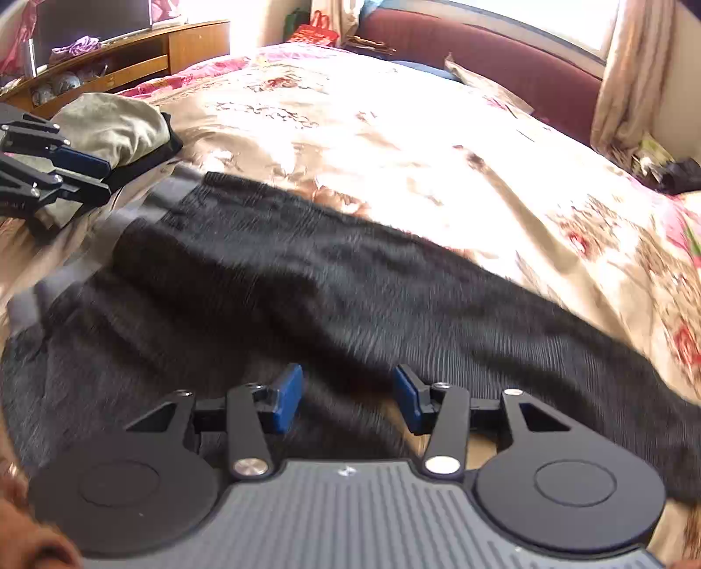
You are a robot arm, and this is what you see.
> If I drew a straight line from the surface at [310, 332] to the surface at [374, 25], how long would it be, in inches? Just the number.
90.8
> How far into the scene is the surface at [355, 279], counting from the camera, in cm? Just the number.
24.8
